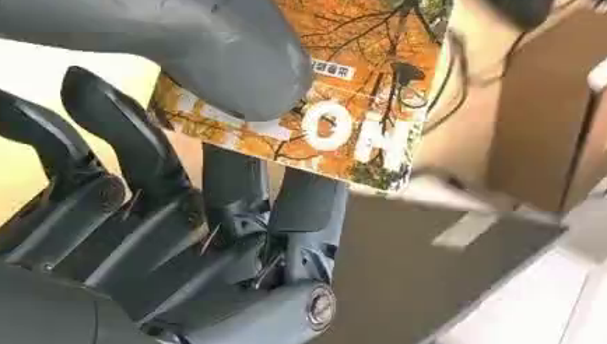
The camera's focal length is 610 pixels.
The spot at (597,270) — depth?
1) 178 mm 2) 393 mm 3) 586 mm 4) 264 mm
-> 3
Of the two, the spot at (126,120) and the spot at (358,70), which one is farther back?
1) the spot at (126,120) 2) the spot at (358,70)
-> 1
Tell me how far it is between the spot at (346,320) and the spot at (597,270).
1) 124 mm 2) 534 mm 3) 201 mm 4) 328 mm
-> 4
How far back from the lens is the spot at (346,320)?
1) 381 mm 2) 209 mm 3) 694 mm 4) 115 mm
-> 1
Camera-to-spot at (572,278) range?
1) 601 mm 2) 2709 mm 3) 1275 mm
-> 1
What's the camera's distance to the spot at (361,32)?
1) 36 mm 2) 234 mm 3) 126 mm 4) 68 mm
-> 3
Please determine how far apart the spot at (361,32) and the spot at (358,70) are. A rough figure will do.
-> 8 mm.
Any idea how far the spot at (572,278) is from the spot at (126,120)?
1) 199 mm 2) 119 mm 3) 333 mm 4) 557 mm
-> 4
